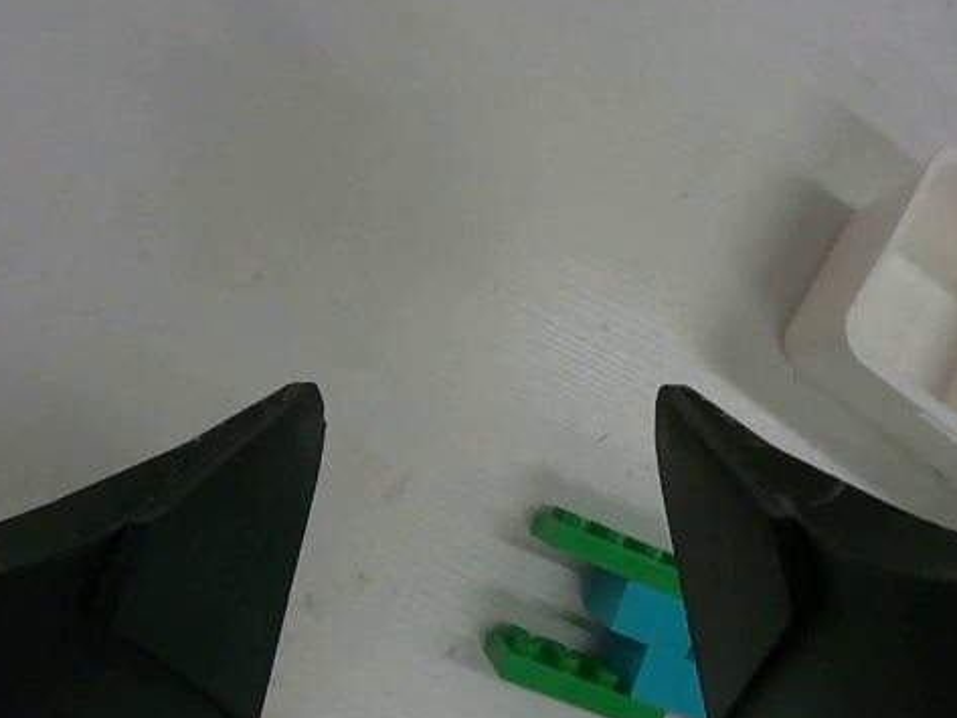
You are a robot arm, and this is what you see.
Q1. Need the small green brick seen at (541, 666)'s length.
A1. Around 6.8 centimetres.

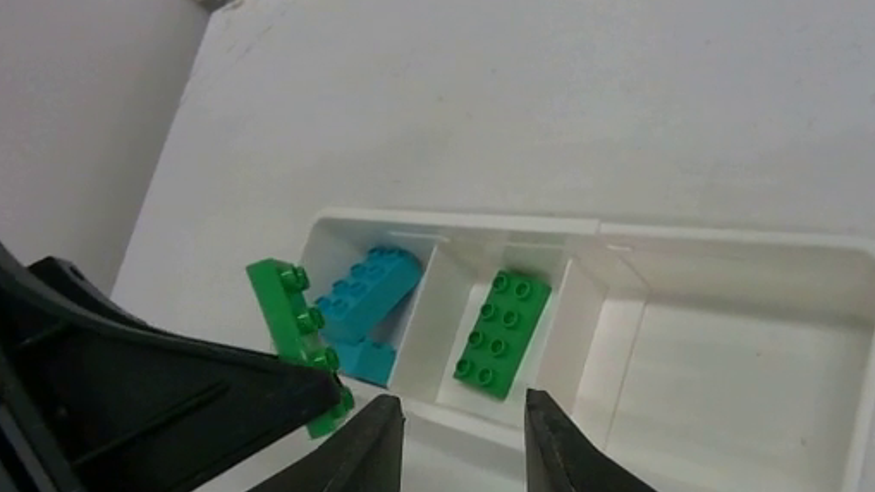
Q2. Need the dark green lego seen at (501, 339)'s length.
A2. Around 6.3 centimetres.

